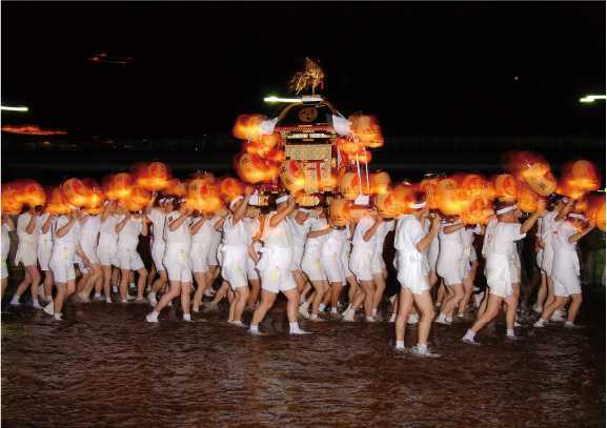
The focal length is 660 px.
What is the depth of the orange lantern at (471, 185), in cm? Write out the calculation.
Opposite edges: (472, 174), (472, 197)
Physical span: about 28.0 cm
Span in the image = 197 - 174 = 23 px
Depth = focal length * physical span / span in the image = 660 * 28.0 / 23 = 803.5 cm
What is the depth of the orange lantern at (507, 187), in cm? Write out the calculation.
Opposite edges: (506, 173), (506, 201)
Physical span: about 32.7 cm
Span in the image = 201 - 173 = 28 px
Depth = focal length * physical span / span in the image = 660 * 32.7 / 28 = 770.8 cm
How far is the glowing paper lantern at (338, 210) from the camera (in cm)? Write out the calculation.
Opposite edges: (340, 198), (340, 226)
Physical span: about 36.5 cm
Span in the image = 226 - 198 = 28 px
Depth = focal length * physical span / span in the image = 660 * 36.5 / 28 = 860.4 cm
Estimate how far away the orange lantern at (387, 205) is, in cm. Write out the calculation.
Opposite edges: (389, 190), (389, 217)
Physical span: about 31.9 cm
Span in the image = 217 - 190 = 27 px
Depth = focal length * physical span / span in the image = 660 * 31.9 / 27 = 779.8 cm
